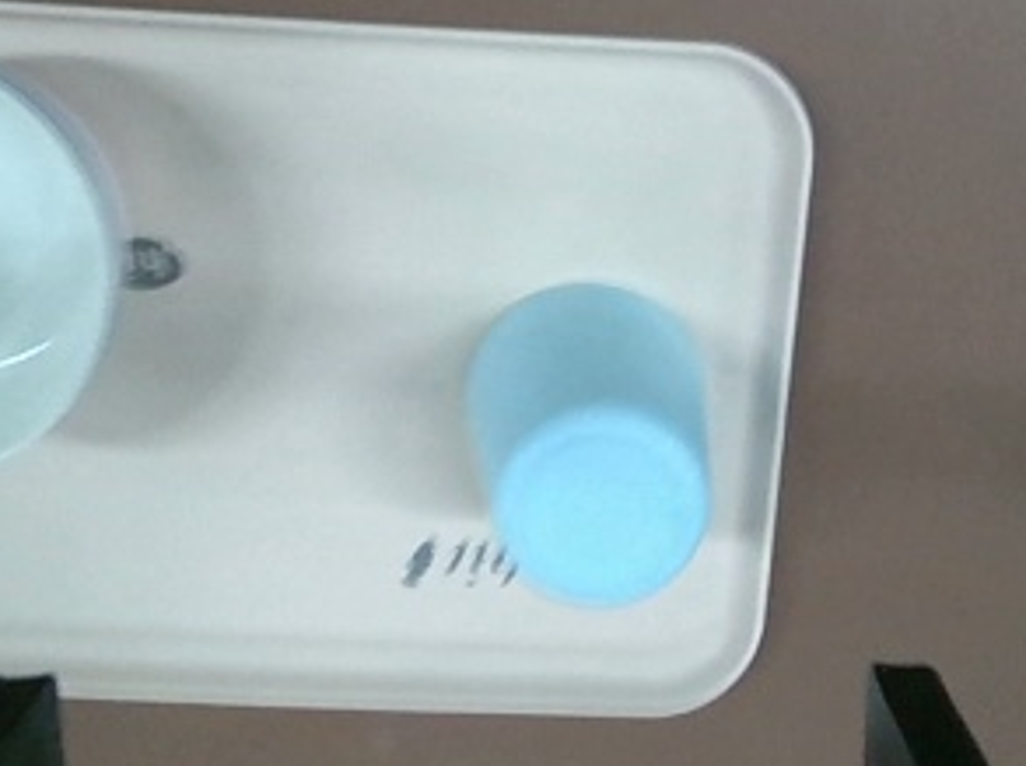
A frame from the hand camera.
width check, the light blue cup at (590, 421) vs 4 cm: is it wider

Yes.

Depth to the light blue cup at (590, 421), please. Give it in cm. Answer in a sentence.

In camera coordinates, the light blue cup at (590, 421) has a depth of 34.2 cm.

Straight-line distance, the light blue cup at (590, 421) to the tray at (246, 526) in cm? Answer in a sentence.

A string stretched from the light blue cup at (590, 421) to the tray at (246, 526) would measure 14.7 cm.

